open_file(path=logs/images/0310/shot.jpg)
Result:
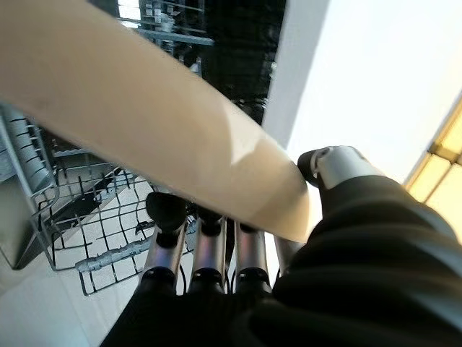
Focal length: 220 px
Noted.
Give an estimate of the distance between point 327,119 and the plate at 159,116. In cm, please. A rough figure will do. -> About 21 cm apart.
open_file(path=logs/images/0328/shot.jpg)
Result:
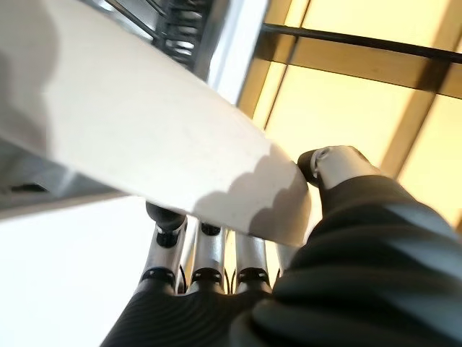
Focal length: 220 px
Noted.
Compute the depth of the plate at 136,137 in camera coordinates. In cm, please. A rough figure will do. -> 6 cm from the camera.
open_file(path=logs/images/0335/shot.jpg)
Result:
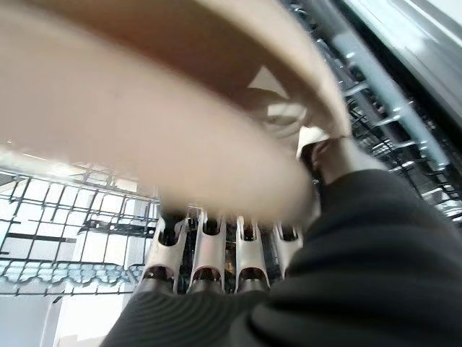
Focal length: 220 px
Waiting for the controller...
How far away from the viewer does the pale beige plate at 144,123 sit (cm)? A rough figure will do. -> Somewhere near 6 cm.
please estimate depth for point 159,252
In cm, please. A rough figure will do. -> Looks like 9 cm.
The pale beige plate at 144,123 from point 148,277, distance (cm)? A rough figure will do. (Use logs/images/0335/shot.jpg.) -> It comes to 6 cm.
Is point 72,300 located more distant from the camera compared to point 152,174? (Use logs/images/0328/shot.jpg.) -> yep
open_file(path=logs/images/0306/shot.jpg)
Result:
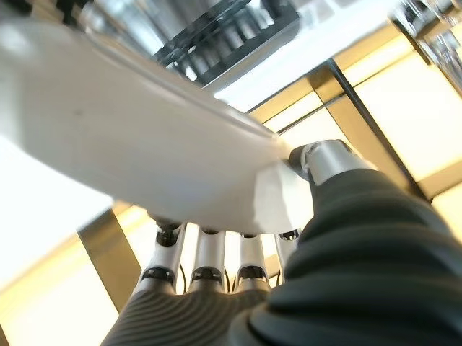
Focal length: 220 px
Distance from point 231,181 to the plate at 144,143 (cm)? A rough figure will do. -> It comes to 4 cm.
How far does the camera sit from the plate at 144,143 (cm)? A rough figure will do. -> Roughly 8 cm.
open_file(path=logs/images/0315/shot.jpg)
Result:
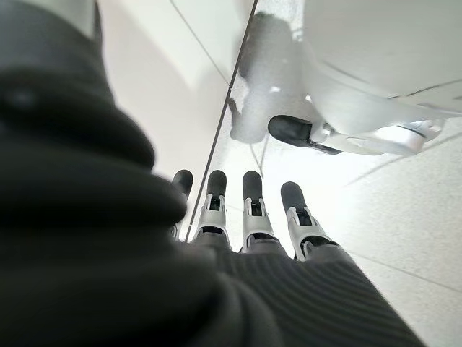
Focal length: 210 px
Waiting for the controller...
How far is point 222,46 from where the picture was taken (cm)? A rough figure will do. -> 41 cm or so.
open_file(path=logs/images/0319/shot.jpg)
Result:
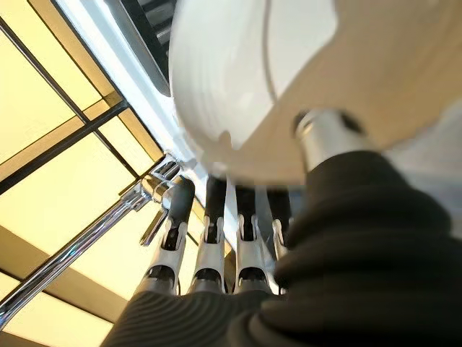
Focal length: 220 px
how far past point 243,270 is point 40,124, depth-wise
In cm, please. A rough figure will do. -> It's 20 cm farther away.
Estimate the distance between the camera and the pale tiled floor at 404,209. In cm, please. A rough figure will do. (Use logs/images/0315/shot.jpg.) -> I'd say 48 cm.
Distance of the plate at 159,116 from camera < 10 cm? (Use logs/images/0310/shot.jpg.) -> yep
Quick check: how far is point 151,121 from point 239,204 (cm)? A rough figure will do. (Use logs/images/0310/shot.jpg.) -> 4 cm or so.
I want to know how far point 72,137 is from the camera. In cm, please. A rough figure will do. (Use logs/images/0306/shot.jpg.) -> About 8 cm from the camera.
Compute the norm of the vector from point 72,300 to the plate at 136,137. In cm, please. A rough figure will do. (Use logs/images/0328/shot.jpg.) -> approx 26 cm
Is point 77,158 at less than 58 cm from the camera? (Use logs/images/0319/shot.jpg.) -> yep
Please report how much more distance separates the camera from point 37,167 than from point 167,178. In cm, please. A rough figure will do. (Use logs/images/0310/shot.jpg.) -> About 26 cm.
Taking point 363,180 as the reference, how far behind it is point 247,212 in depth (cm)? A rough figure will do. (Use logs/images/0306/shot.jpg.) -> Something like 4 cm.
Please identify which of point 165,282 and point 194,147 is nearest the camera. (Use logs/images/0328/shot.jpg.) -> point 194,147
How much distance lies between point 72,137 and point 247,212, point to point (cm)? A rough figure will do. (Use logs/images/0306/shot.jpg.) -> Around 7 cm.
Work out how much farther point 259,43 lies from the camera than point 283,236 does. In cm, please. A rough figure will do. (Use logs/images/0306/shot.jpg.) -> 16 cm more distance.
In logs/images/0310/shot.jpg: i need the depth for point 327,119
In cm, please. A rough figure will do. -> Somewhere near 23 cm.
